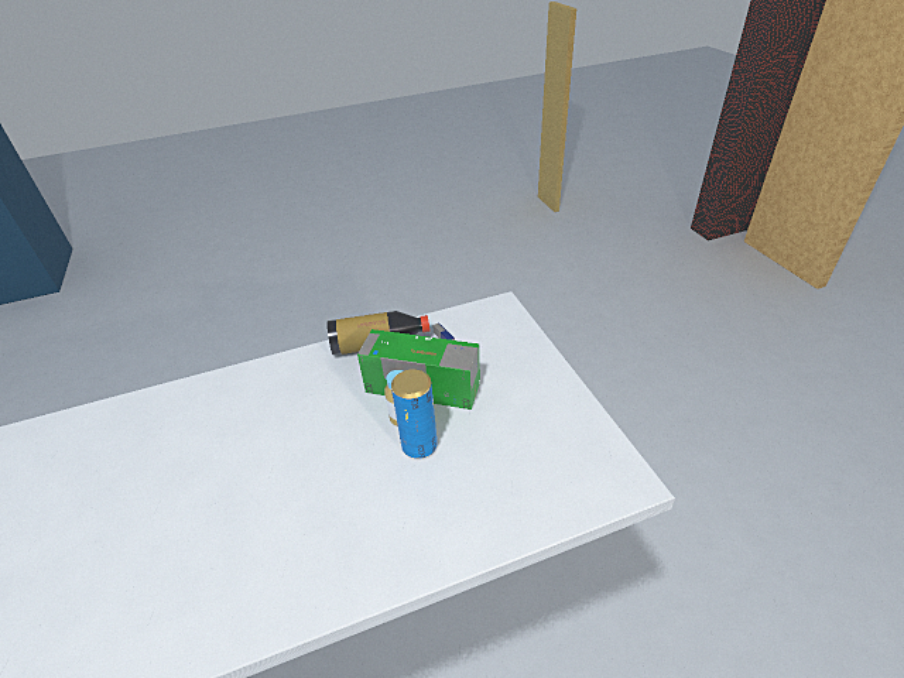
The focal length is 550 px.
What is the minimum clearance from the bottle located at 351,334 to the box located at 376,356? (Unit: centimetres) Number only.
2.9
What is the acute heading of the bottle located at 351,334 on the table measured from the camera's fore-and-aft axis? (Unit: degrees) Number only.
82
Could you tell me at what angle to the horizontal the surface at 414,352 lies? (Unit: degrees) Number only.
0
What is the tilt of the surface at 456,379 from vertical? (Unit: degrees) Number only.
0
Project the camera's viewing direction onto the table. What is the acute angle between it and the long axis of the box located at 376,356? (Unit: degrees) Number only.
73
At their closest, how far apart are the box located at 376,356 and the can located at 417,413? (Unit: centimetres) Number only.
5.7
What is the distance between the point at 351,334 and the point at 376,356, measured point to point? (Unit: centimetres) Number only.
11.7
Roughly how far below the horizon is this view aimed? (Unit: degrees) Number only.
41
